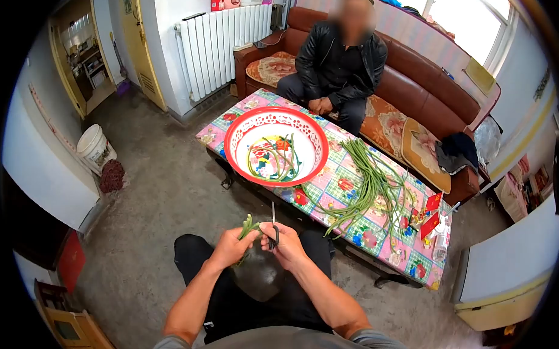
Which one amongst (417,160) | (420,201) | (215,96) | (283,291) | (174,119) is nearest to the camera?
(283,291)

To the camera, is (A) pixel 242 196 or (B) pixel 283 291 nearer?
(B) pixel 283 291

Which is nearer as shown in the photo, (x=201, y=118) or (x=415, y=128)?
(x=415, y=128)

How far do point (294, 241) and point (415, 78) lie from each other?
1.458 m

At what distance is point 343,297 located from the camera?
0.354 m

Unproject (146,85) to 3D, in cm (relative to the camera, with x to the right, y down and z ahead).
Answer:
(-130.6, -86.5, 130.9)

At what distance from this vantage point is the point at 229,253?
400mm

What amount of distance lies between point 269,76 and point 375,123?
32.47 inches

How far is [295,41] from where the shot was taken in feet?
4.068

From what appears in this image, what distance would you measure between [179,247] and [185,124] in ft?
3.945

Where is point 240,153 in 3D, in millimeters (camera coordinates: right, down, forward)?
(-148, -81, 697)

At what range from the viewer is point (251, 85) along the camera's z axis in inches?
53.47

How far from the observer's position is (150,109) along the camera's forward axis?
4.620 ft

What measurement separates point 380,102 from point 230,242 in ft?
4.691

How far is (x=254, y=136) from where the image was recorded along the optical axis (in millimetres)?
731

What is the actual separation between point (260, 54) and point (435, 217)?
1.736m

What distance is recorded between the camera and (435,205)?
21.12 inches

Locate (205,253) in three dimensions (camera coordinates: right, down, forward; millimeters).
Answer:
(-245, 259, 538)

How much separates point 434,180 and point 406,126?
18.08 inches

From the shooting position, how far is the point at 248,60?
137.1 cm

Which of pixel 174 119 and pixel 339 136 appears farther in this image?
pixel 174 119

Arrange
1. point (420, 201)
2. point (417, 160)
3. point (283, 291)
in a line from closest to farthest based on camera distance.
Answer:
point (283, 291)
point (420, 201)
point (417, 160)

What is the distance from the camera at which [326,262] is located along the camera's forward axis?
56.0 centimetres
